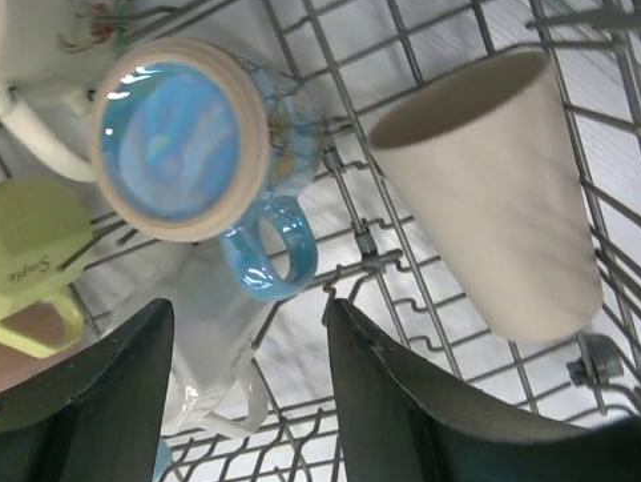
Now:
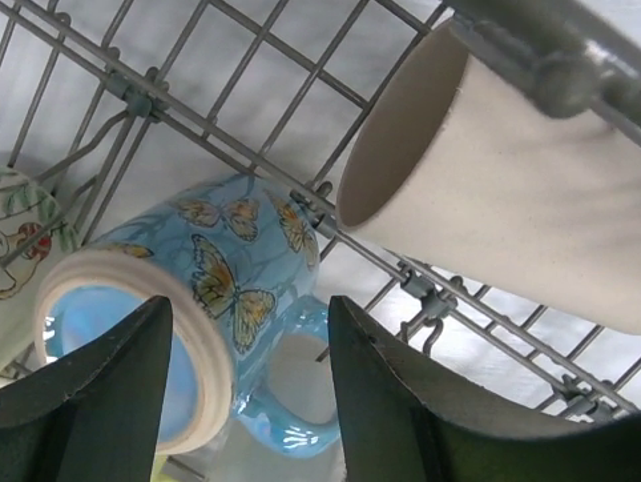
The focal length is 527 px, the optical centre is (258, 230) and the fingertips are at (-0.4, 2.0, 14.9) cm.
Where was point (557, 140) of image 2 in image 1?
[554, 163]
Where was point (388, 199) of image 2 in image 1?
[414, 142]
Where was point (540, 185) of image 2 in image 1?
[528, 186]
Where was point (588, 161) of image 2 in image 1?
[562, 191]
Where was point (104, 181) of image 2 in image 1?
[180, 16]
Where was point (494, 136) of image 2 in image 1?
[521, 133]
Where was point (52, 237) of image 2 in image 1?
[113, 32]
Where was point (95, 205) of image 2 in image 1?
[162, 29]
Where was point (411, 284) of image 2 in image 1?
[363, 238]
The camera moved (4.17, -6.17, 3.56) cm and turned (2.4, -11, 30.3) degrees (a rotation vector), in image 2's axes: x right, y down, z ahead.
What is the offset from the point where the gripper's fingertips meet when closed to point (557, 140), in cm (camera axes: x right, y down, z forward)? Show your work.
In image 1: (554, 163)
Lens distortion: small
Without the rotation = (554, 163) rotated by (-2.4, 11, -30.3) degrees = (613, -7)
Parallax in y = -7 − 140 = -147 px
Pixels from centre = -7 − 230 = -237 px
Depth = (focal length × move down − pixels from centre × move ahead) / parallax = (527 × (-6.17) − (-237) × 3.56) / (-147) = (-3251.59 − (-843.72)) / (-147) = -2407.87 / (-147) = 16.4 cm
Right of the camera = (x − centre x) × depth / focal length = (557 − 258) × 16.4 / 527 = 9.3 cm
Down from the camera = (y − centre y) × depth / focal length = (140 − 230) × 16.4 / 527 = -2.8 cm
From the fingertips = (right, down, depth) − fingertips = (9.3, -2.8, 16.4) − (-0.4, 2.0, 14.9) = (9.7, -4.8, 1.5) cm
Would closing now pinch that exact spot? no
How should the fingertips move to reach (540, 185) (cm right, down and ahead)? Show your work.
In image 1: (528, 186)
Lens distortion: small
Without the rotation = (528, 186) rotated by (-2.4, 11, -30.3) degrees = (600, 31)
Parallax in y = 31 − 185 = -154 px
Pixels from centre = 31 − 230 = -199 px
Depth = (focal length × move down − pixels from centre × move ahead) / parallax = (527 × (-6.17) − (-199) × 3.56) / (-154) = (-3251.59 − (-708.44)) / (-154) = -2543.15 / (-154) = 16.5 cm
Right of the camera = (x − centre x) × depth / focal length = (540 − 258) × 16.5 / 527 = 8.8 cm
Down from the camera = (y − centre y) × depth / focal length = (185 − 230) × 16.5 / 527 = -1.4 cm
From the fingertips = (right, down, depth) − fingertips = (8.8, -1.4, 16.5) − (-0.4, 2.0, 14.9) = (9.2, -3.4, 1.6) cm
Would closing now pinch that exact spot? no
